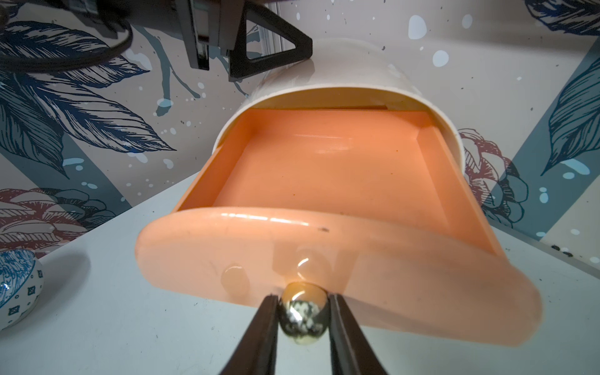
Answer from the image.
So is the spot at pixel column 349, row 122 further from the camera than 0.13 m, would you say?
Yes.

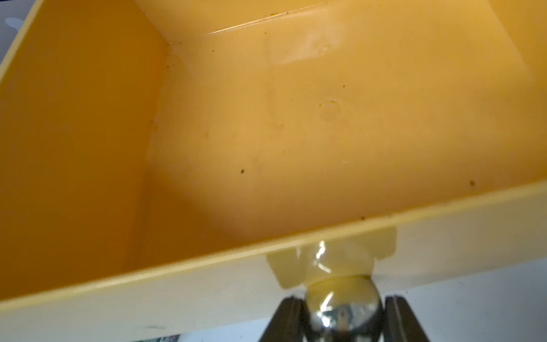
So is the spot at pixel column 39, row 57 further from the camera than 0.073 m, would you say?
Yes.

